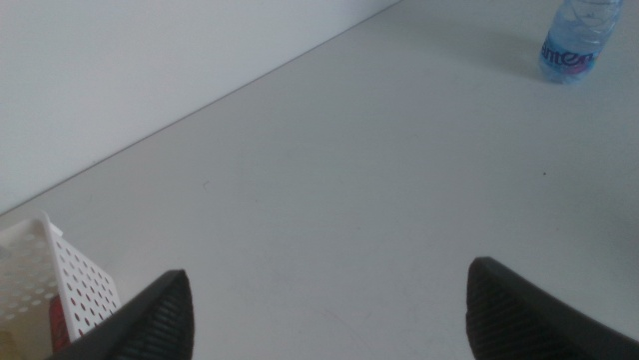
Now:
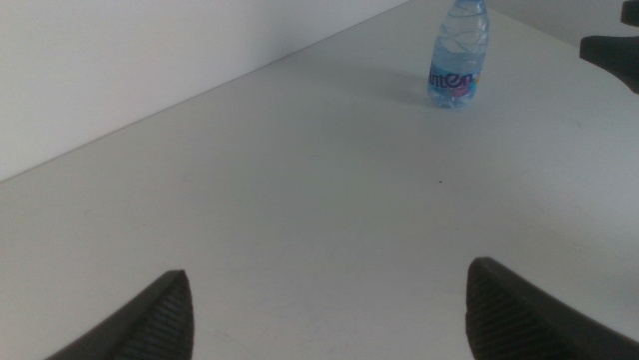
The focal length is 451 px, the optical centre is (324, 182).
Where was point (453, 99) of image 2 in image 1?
[568, 76]
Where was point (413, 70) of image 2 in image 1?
[524, 32]
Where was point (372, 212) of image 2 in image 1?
[471, 202]
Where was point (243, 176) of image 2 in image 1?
[342, 153]
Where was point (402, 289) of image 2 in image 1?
hidden
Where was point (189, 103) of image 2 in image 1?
[286, 65]
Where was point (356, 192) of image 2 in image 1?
[456, 179]
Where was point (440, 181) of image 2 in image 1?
[544, 172]
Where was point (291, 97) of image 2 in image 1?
[388, 62]
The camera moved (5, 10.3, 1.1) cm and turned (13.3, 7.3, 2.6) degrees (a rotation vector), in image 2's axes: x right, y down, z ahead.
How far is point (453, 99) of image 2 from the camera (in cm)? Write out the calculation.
Match in image 1: (568, 76)
Lens distortion: small
Without the rotation = (568, 76) rotated by (-13.3, -7.3, -2.6) degrees = (490, 177)
Shift in y = 177 - 99 = 78 px
Pixels from centre = 177 - 182 = -5 px
Depth = (focal length * move down - pixels from centre * move ahead) / shift = (451 * 10.3 - (-5) * 1.1) / 78 = (4645.3 - (-5.5)) / 78 = 4650.8 / 78 = 59.6 cm
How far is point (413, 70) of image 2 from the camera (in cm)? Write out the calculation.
Match in image 1: (524, 32)
Lens distortion: small
Without the rotation = (524, 32) rotated by (-13.3, -7.3, -2.6) degrees = (447, 139)
Shift in y = 139 - 70 = 69 px
Pixels from centre = 139 - 182 = -43 px
Depth = (focal length * move down - pixels from centre * move ahead) / shift = (451 * 10.3 - (-43) * 1.1) / 69 = (4645.3 - (-47.3)) / 69 = 4692.6 / 69 = 68.0 cm
